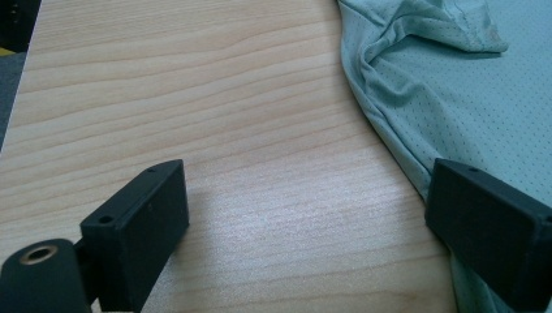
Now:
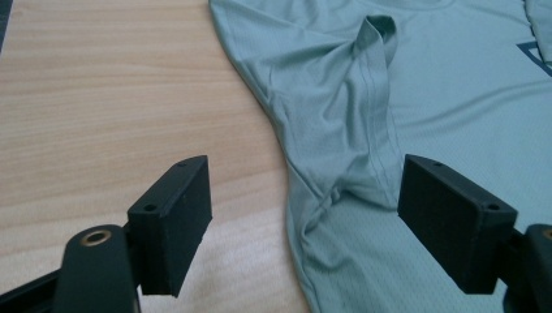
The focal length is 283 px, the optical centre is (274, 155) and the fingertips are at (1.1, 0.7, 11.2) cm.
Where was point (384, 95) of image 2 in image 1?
out of view
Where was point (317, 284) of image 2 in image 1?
[385, 111]
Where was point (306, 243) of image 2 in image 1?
[367, 69]
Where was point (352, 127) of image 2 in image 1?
out of view
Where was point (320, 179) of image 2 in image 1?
[381, 5]
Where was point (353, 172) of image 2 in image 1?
[421, 0]
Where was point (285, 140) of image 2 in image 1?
out of view
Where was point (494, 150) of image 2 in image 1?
out of view
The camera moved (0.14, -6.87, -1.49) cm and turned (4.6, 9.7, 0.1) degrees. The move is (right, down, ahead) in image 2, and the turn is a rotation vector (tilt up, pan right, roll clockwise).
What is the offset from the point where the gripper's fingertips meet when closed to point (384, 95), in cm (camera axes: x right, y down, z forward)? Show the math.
Match in image 1: out of view, so can't triangulate
Depth by eye ≈ 19.7 cm
Right of the camera = (x − centre x) × depth / focal length = (384 − 274) × 19.7 / 283 = 7.7 cm
Down from the camera = (y − centre y) × depth / focal length = (95 − 155) × 19.7 / 283 = -4.2 cm
From the fingertips = (right, down, depth) − fingertips = (7.7, -4.2, 19.7) − (1.1, 0.7, 11.2) = (6.6, -4.9, 8.5) cm
Between the fingers? no
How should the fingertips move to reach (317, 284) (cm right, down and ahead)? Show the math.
Match in image 1: (385, 111)
Lens distortion: small
Without the rotation = (385, 111) rotated by (-4.6, -9.7, -0.1) degrees = (332, 136)
Parallax in y = 136 − 284 = -148 px
Pixels from centre = 136 − 155 = -19 px
Depth = (focal length × move down − pixels from centre × move ahead) / parallax = (283 × (-6.87) − (-19) × (-1.49)) / (-148) = (-1944.21 − 28.31) / (-148) = -1972.52 / (-148) = 13.3 cm
Right of the camera = (x − centre x) × depth / focal length = (317 − 274) × 13.3 / 283 = 2.0 cm
Down from the camera = (y − centre y) × depth / focal length = (284 − 155) × 13.3 / 283 = 6.1 cm
From the fingertips = (right, down, depth) − fingertips = (2.0, 6.1, 13.3) − (1.1, 0.7, 11.2) = (0.9, 5.4, 2.1) cm
Between the fingers? no
